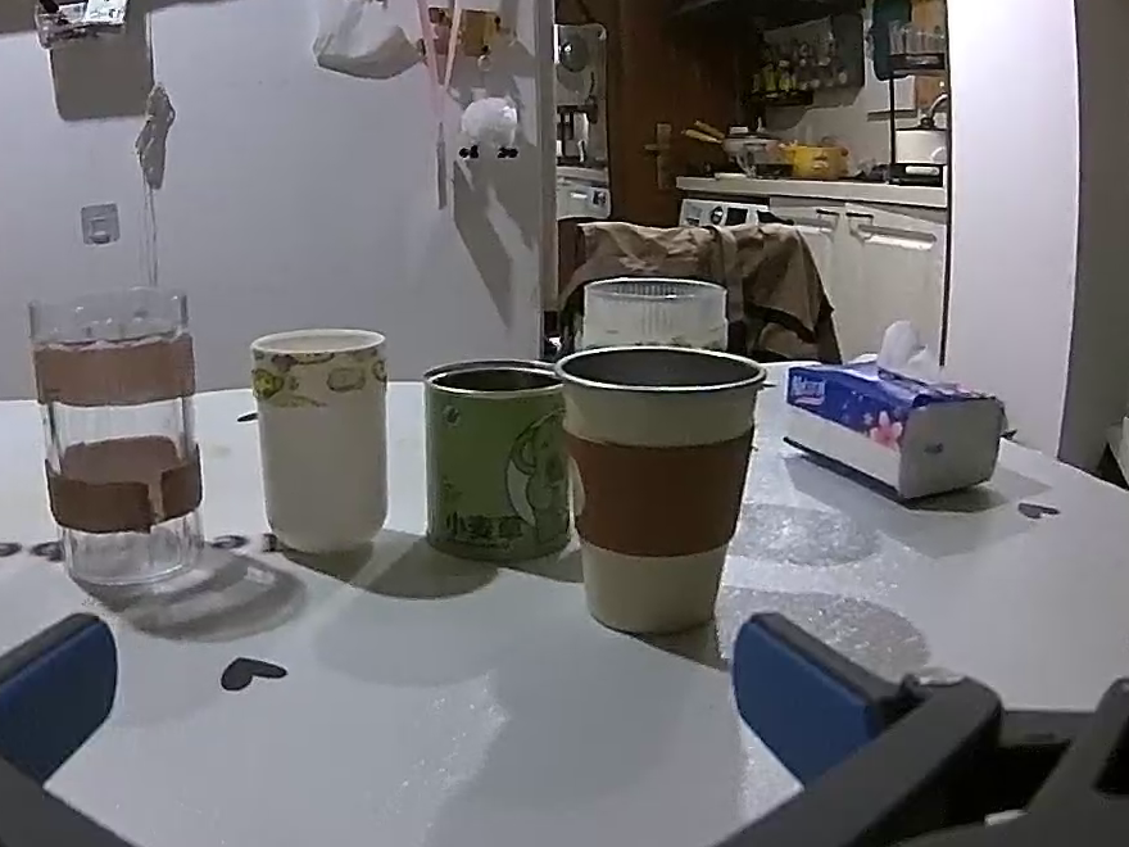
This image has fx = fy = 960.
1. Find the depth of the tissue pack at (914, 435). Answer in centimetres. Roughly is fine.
About 48 centimetres.
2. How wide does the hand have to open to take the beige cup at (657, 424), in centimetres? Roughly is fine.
7 centimetres wide.
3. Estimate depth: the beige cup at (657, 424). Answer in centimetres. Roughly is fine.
34 centimetres or so.
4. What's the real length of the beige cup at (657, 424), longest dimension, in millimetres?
I'd put the beige cup at (657, 424) at 118 millimetres.
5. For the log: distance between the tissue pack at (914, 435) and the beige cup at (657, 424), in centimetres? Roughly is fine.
About 23 centimetres apart.
